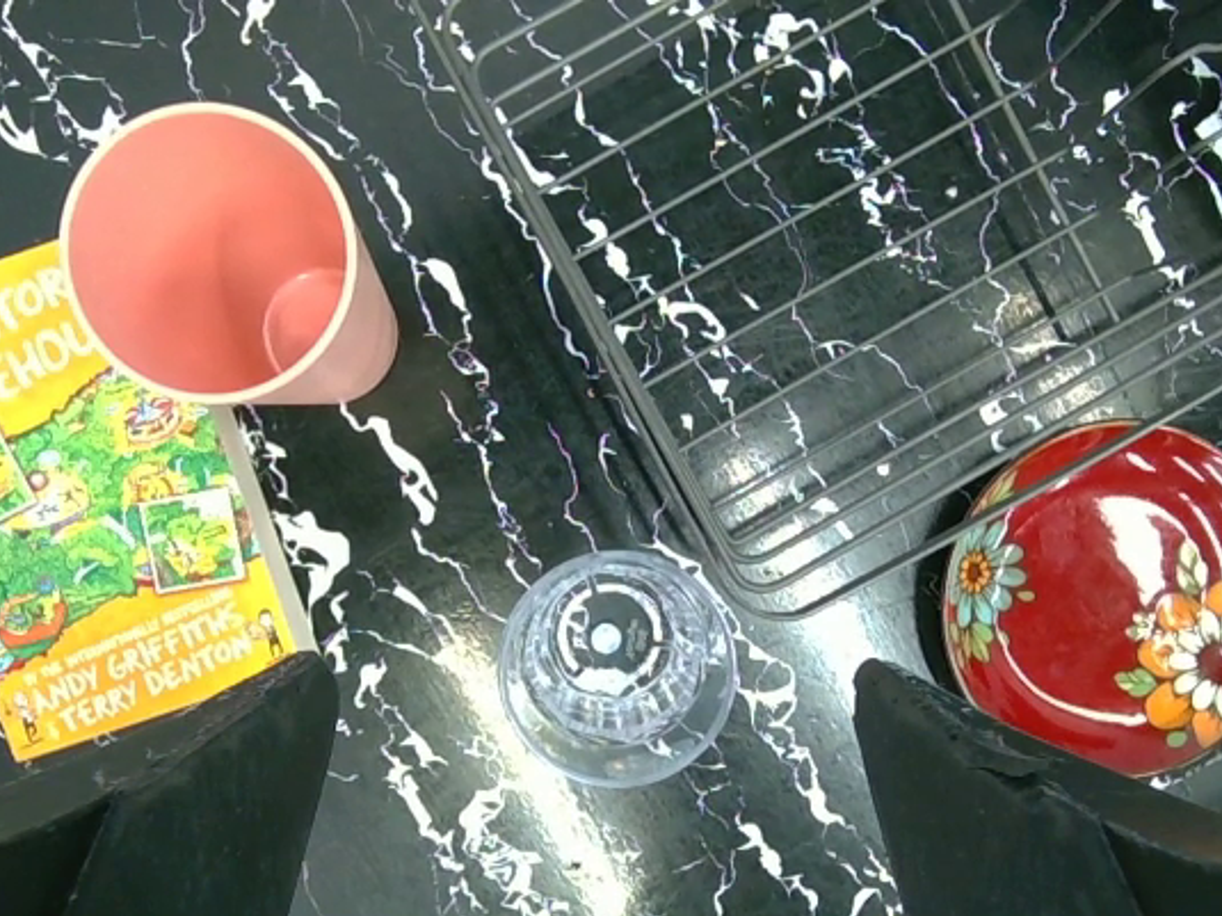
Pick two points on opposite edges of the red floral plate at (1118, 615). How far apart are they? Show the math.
True span ≈ 13.7 cm
Edge pixels: (1055, 482), (1201, 751)
Apparent span = √((1201 - 1055)² + (751 - 482)²) = 306 px
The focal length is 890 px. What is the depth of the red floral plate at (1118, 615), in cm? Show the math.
Distance from the camera = focal length · true span / apparent span = 890 · 13.7 / 306 = 39.8 cm
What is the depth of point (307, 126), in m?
0.38
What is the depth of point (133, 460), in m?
0.36
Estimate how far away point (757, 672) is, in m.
0.40
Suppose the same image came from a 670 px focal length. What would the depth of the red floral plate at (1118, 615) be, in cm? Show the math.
Distance from the camera = focal length · true span / apparent span = 670 · 13.7 / 306 = 30.0 cm
